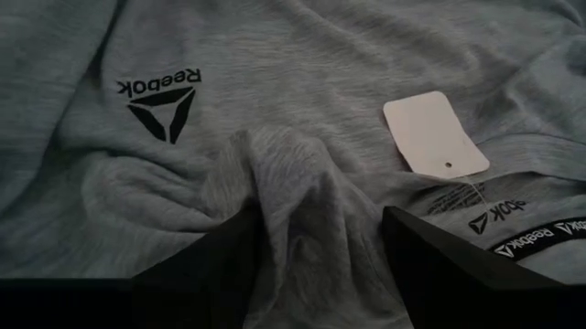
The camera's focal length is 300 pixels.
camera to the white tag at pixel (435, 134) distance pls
Roughly 16.3 cm from the viewpoint.

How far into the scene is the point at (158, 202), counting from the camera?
That's 12.5 cm.

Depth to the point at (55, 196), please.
That's 12.9 cm.

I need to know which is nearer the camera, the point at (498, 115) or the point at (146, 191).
The nearer one is the point at (146, 191).

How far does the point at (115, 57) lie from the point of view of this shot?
16.3 cm from the camera.

